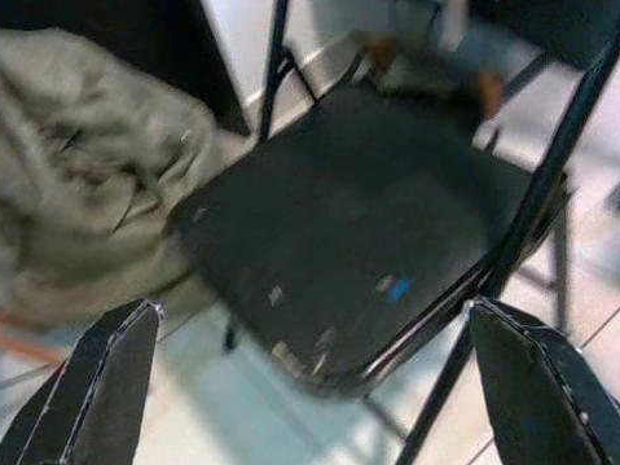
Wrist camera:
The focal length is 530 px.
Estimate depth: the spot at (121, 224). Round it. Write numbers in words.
eighty-four centimetres
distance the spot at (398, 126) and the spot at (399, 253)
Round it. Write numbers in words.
twenty-five centimetres
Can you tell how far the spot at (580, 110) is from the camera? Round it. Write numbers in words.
forty-eight centimetres
